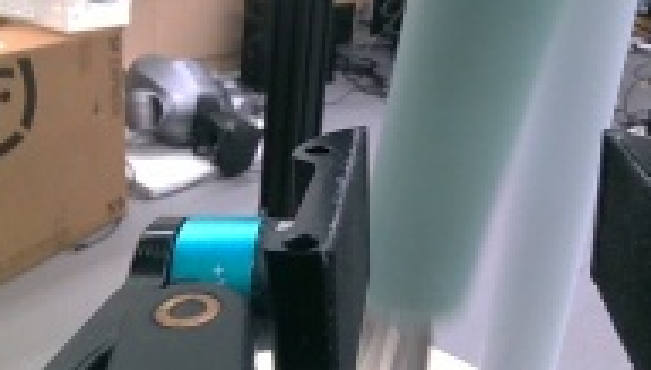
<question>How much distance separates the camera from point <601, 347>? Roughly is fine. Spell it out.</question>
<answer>one hundred seventy-one centimetres</answer>
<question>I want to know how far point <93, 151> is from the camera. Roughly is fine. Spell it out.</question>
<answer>one hundred ninety-four centimetres</answer>
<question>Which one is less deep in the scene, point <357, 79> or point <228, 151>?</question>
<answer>point <228, 151></answer>
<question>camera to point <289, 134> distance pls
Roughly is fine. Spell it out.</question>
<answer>one hundred thirty-seven centimetres</answer>
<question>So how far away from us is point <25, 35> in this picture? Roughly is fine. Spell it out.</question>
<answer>one hundred seventy-five centimetres</answer>
